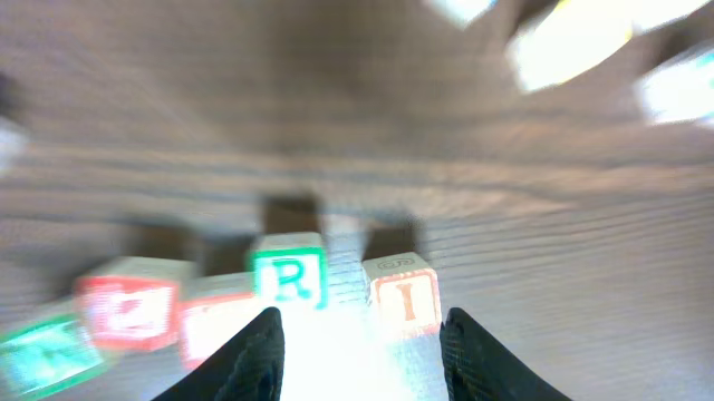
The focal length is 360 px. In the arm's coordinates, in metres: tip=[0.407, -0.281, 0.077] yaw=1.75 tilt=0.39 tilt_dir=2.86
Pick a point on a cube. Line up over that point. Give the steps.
Cube: at (399, 276)
Going straight down, the gripper lands at: (326, 252)
Gap right in the picture ≈ 0.028 m
Gap up in the picture ≈ -0.004 m
Picture right, in the arm's axes = (cos(yaw), sin(yaw)) = (cos(1.75), sin(1.75)) = (-0.178, 0.984)
Picture up, in the arm's axes = (-sin(yaw), cos(yaw)) = (-0.984, -0.178)
Move = gap right × picture right + gap up × picture up = 0.028 × (-0.178, 0.984) + (-0.004) × (-0.984, -0.178) = (-0.001, 0.028) m
Goal = tip + move = (0.407, -0.281) + (-0.001, 0.028) = (0.406, -0.253) m
Distance to move = √((-0.001)² + 0.028²) = 0.028 m
Lined up before the move (within 0.02 m)? 0.028 ≥ 0.02, so no
